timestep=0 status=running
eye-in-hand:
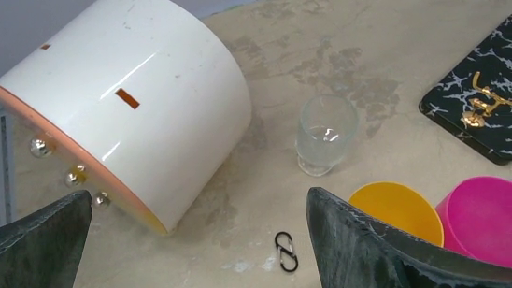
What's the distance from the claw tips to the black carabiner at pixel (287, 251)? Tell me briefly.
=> roughly 35.3 centimetres
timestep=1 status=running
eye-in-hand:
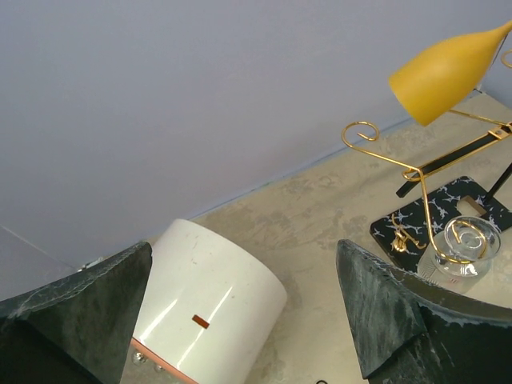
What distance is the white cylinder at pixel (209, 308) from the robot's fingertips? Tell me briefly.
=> roughly 27.5 centimetres
